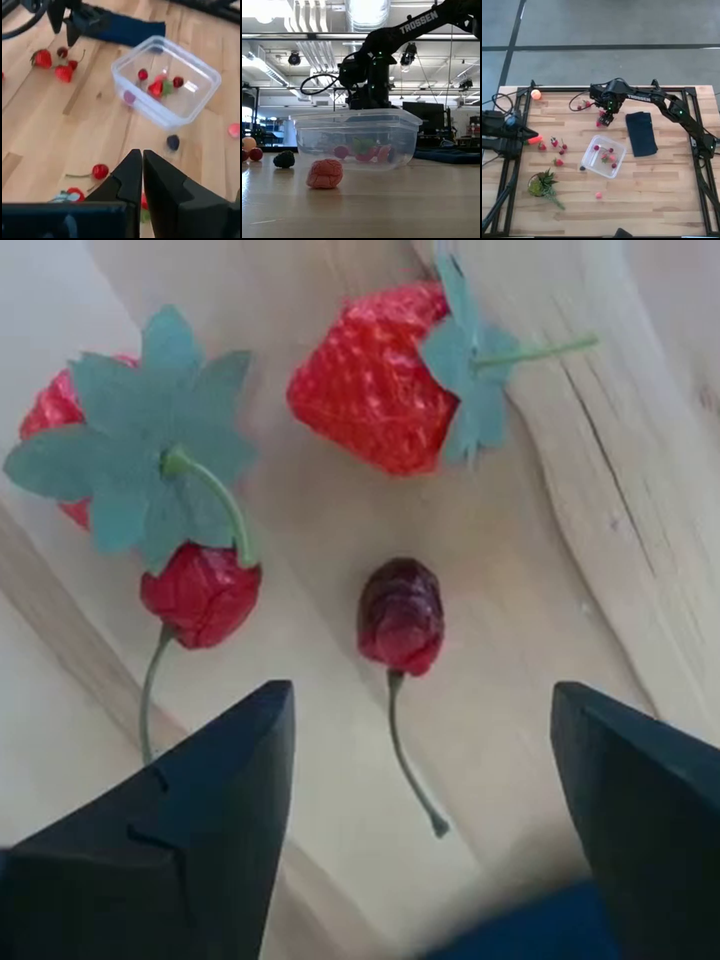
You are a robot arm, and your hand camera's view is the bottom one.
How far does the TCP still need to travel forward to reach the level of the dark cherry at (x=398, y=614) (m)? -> ~0.023m
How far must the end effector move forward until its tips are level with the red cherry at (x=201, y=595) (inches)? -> ~0.9in
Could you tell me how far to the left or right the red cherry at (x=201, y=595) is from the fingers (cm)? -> 4.5cm to the left
